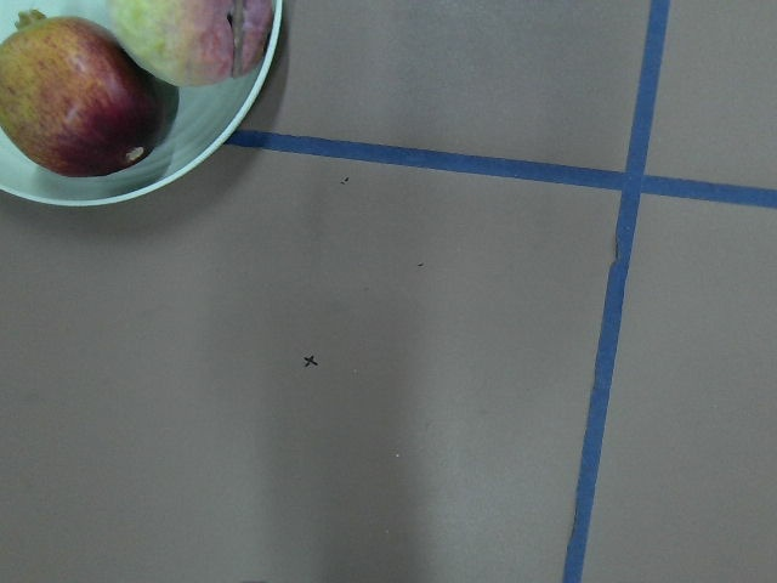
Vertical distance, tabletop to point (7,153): 1.7 cm
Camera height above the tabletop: 32.4 cm
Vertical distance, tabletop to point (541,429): 0.0 cm
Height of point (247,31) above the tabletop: 4.5 cm
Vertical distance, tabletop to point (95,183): 2.3 cm
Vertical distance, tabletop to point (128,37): 6.7 cm
